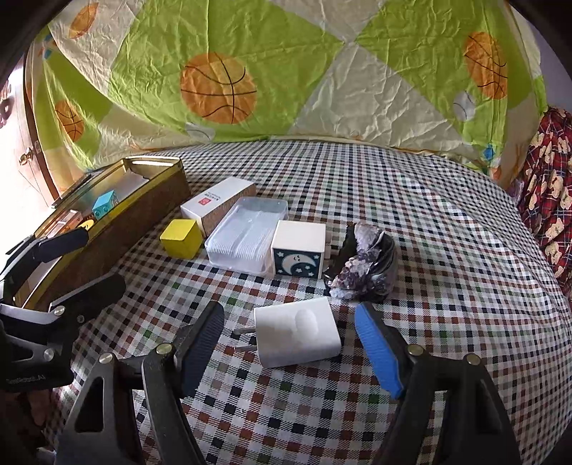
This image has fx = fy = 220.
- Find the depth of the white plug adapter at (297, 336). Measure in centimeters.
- Approximately 11.6 centimeters.
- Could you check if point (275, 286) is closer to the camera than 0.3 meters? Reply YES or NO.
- YES.
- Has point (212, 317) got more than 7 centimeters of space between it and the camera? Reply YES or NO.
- YES.
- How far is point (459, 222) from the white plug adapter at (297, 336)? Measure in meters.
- Approximately 0.251 meters.
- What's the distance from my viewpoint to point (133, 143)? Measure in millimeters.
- Approximately 417 millimeters.
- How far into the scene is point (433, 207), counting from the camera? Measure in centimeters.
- Approximately 24.1 centimeters.
